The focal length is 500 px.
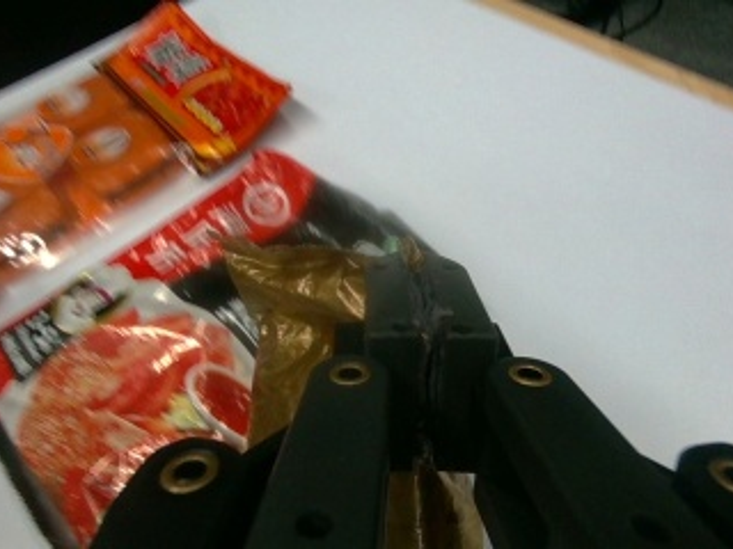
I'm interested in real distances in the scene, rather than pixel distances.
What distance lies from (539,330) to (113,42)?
0.43 meters

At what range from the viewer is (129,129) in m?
0.34

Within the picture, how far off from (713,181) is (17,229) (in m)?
0.42

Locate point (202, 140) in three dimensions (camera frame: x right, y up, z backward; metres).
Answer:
(-0.111, 0.091, -0.336)

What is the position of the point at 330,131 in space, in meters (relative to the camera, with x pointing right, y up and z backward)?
(-0.025, 0.100, -0.349)

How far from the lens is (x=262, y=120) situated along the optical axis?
13.32 inches

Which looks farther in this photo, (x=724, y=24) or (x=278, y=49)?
(x=724, y=24)

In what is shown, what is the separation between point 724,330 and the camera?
0.24 metres

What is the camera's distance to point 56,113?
351 mm

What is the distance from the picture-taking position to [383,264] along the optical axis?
4.23 inches

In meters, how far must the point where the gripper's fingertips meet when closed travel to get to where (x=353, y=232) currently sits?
0.16

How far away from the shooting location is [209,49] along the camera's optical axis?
39.9 cm

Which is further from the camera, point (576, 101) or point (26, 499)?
point (576, 101)

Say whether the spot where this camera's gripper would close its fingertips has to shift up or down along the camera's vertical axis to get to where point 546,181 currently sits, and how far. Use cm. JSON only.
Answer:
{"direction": "up", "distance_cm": 6.3}

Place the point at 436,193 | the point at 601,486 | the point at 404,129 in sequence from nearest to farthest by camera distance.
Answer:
the point at 601,486 < the point at 436,193 < the point at 404,129

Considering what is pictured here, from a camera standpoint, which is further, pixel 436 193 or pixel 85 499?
pixel 436 193

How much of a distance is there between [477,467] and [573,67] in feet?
1.20

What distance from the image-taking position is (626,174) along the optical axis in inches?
11.98

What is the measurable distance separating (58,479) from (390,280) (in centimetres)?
17.9

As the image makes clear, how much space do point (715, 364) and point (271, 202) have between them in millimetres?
242

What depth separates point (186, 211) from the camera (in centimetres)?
27.5

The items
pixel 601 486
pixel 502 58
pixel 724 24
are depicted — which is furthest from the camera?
pixel 724 24

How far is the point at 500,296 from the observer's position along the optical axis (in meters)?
0.27

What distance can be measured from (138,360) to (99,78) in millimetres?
268

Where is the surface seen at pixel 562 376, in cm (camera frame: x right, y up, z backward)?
(2.8, -1.5, -7.3)

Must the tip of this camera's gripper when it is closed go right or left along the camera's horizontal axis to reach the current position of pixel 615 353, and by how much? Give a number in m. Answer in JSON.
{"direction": "right", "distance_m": 0.113}

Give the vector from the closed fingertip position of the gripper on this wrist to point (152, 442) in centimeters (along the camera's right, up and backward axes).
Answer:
(-9.3, -6.1, -8.5)
